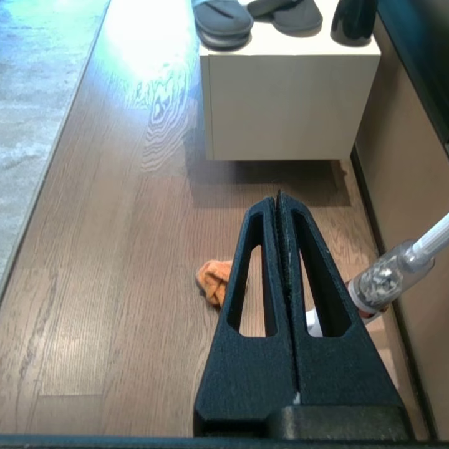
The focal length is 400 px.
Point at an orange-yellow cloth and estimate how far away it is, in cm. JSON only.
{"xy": [213, 273], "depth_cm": 88.3}
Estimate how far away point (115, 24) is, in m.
1.692
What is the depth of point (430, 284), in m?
0.761
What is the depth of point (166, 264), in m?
0.982
